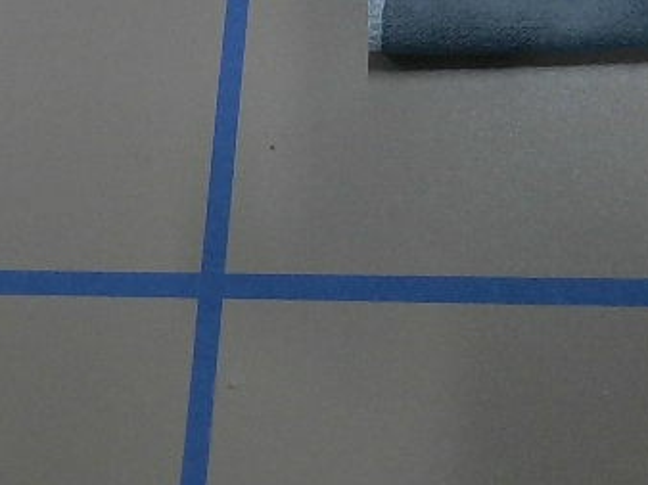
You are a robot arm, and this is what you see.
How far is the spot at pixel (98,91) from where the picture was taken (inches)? 14.9
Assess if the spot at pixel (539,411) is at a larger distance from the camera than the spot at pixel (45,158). no
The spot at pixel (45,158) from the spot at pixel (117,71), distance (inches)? 1.9
